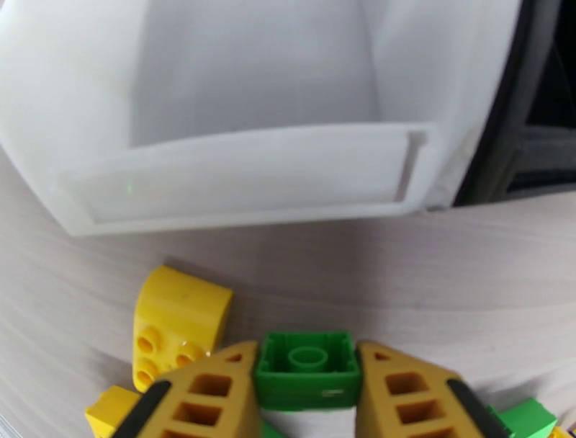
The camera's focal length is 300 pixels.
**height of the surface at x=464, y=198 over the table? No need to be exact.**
about 0.03 m

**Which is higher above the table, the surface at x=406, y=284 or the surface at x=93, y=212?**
the surface at x=93, y=212

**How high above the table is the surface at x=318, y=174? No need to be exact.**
about 0.04 m

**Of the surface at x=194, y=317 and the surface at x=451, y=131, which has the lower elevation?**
the surface at x=194, y=317

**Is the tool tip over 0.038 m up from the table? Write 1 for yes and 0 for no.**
0

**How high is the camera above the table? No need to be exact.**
about 0.11 m

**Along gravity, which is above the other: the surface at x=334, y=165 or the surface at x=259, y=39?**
the surface at x=334, y=165

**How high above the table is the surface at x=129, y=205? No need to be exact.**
about 0.04 m

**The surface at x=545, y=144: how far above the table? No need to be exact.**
about 0.05 m

